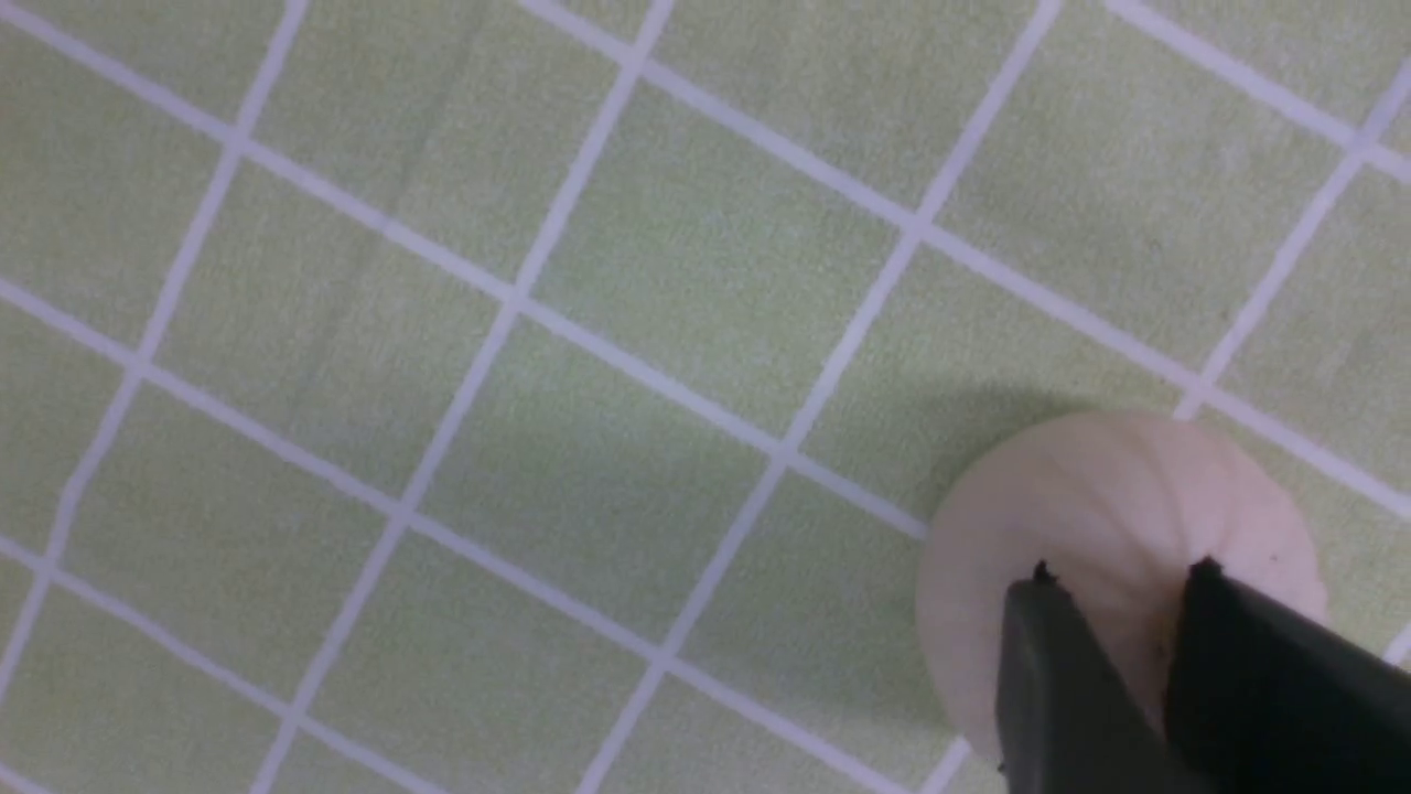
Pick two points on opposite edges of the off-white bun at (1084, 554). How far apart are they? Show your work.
Physical size ≈ 3.6 cm
Edges: (1010, 439), (1165, 679)
Apparent size = √((1165 - 1010)² + (679 - 439)²) = 286 px
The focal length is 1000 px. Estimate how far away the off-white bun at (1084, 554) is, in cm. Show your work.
Depth = focal length · physical size / apparent size = 1000 · 3.6 / 286 = 12.6 cm
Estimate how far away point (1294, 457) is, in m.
0.15
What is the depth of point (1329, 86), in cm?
13.9
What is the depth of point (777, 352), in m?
0.15
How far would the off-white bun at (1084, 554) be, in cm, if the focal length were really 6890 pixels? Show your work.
Depth = focal length · physical size / apparent size = 6890 · 3.6 / 286 = 86.7 cm
